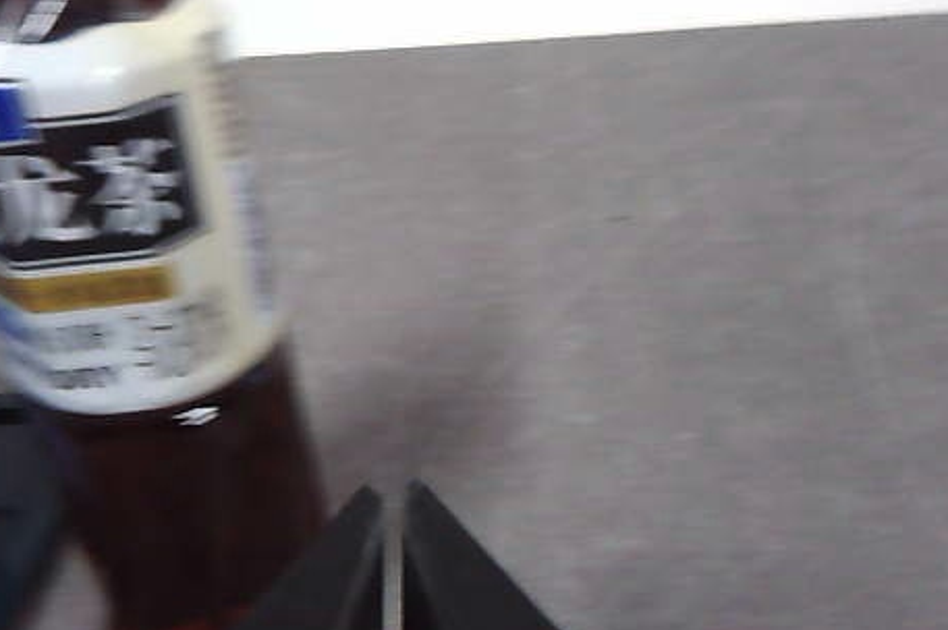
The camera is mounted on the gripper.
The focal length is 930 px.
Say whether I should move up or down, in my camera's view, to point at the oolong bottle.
up
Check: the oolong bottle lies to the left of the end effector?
yes
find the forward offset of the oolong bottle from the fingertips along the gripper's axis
2.5 inches
